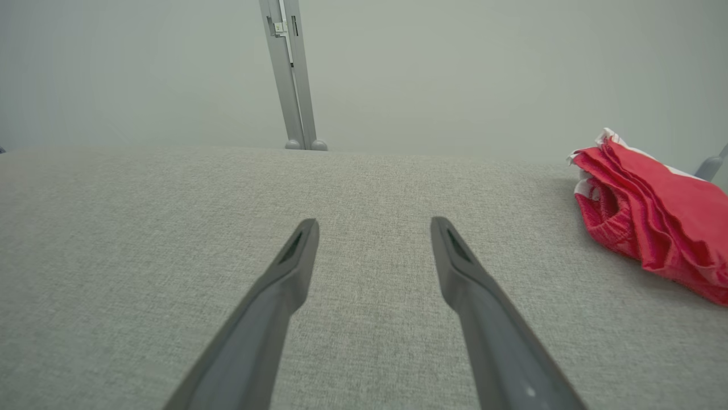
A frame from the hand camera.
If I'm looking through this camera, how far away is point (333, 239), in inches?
8.5
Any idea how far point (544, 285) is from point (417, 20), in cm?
53.1
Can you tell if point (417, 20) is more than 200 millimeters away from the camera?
Yes
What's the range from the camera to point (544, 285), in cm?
17.9
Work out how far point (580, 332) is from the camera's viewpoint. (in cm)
15.2
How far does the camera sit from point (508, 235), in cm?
21.7
